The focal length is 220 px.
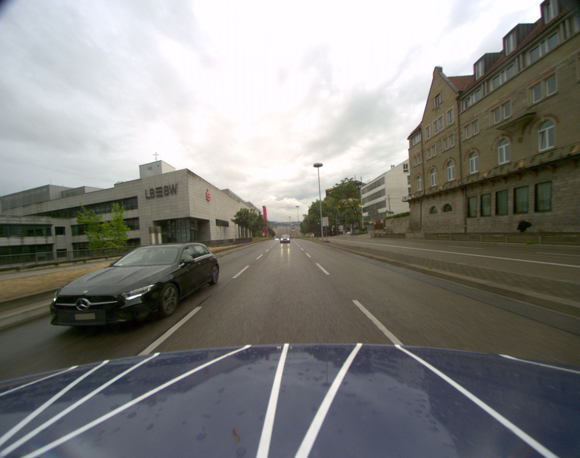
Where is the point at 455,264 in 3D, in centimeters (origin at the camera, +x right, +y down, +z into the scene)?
(728, 156, 957)

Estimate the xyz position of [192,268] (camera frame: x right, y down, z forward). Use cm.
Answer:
(-228, 93, 497)

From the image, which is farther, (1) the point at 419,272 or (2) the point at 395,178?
(2) the point at 395,178

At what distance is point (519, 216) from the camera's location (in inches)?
759

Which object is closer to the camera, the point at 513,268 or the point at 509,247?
the point at 513,268

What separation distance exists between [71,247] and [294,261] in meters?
54.8

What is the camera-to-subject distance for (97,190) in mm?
41055

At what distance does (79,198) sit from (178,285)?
184 ft

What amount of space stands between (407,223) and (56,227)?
6651 centimetres

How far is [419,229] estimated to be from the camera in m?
33.6

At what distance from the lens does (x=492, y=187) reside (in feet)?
72.1

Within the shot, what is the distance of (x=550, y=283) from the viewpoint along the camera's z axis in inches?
234

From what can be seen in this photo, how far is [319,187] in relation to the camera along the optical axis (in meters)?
33.3

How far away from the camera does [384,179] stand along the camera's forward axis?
62.3m

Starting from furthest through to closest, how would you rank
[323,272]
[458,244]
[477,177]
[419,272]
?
1. [477,177]
2. [458,244]
3. [323,272]
4. [419,272]

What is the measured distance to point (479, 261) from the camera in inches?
389

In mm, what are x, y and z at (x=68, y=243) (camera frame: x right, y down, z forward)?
(-45386, 3078, 43342)

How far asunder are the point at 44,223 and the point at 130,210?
17315 millimetres

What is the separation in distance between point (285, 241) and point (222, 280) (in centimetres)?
2890

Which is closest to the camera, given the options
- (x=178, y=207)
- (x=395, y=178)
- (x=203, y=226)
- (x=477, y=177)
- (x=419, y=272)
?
(x=419, y=272)

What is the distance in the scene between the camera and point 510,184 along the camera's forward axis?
20.1m

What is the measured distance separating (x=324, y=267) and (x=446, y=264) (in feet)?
16.0

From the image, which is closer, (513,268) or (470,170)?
(513,268)
